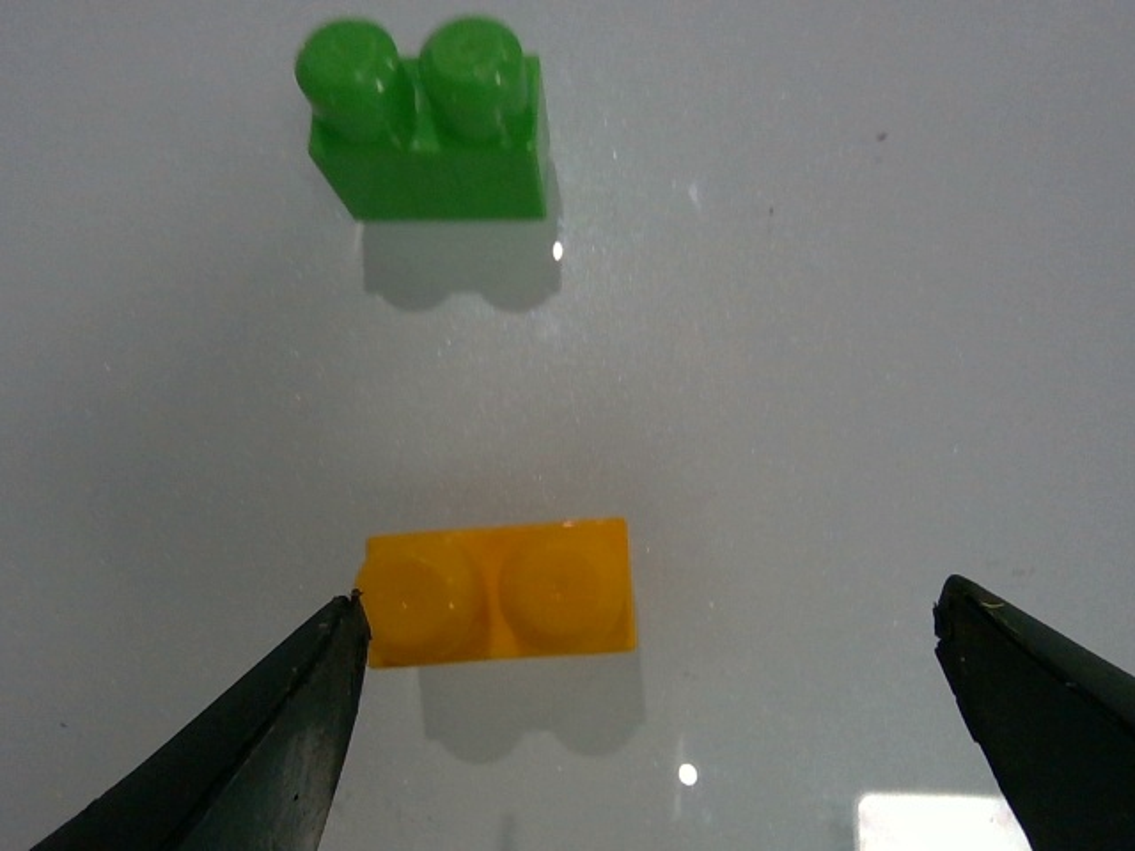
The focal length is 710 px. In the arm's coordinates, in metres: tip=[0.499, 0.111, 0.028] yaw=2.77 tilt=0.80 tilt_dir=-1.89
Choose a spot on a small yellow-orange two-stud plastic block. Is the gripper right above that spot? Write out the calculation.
Small yellow-orange two-stud plastic block: at (500, 594)
Spot straight below the gripper: (616, 601)
Offset right in the picture: about -0.025 m
Offset up in the picture: about 0.001 m
Picture right, in the arm's axes = (cos(yaw), sin(yaw)) = (cos(2.77), sin(2.77)) = (-0.932, 0.363)
Picture up, in the arm's axes = (-sin(yaw), cos(yaw)) = (-0.363, -0.932)
Move = offset right * picture right + offset up * picture up = -0.025 * (-0.932, 0.363) + 0.001 * (-0.363, -0.932) = (0.023, -0.010) m
New position = tip + move = (0.499, 0.111) + (0.023, -0.010) = (0.522, 0.101) m
Distance to move = sqrt(0.023^2 + (-0.010)^2) = 0.025 m
Lined up (within 0.02 m)? 0.025 >= 0.02, so no
